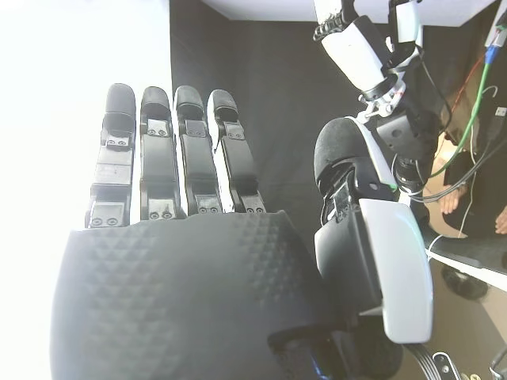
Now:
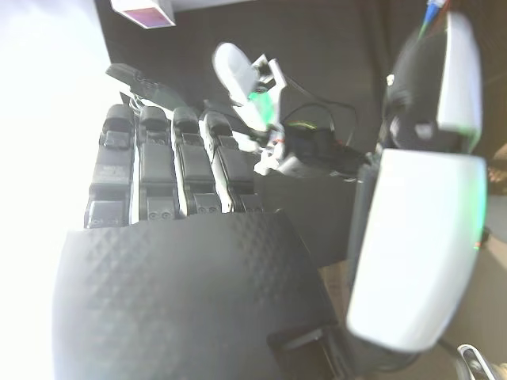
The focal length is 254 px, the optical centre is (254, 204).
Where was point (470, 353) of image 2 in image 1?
[445, 359]
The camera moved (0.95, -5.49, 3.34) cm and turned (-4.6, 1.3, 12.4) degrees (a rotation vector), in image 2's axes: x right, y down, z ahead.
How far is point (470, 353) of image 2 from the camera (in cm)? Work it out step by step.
Same point in image 1: (445, 359)
Lens distortion: too large to triangulate
Depth by eye ≈ 24.9 cm
